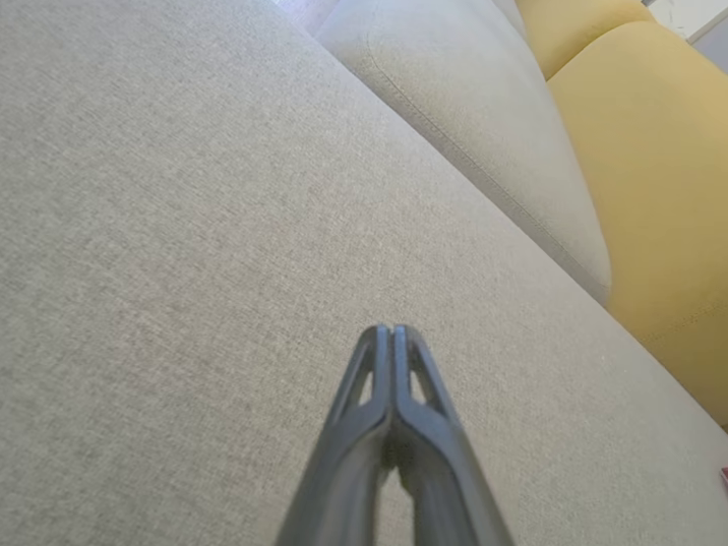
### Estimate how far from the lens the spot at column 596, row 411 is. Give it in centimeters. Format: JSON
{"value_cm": 34.1}

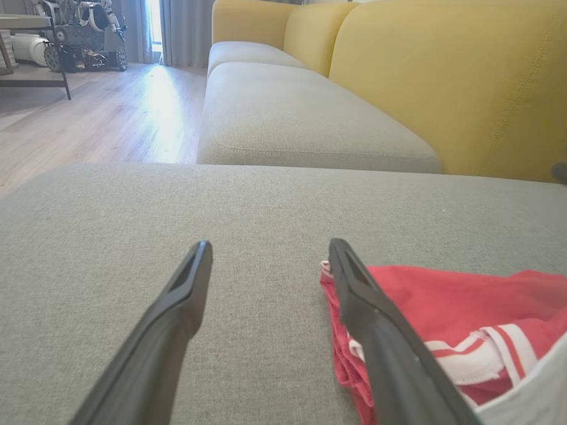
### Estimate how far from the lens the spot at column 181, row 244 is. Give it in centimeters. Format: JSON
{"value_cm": 26.2}

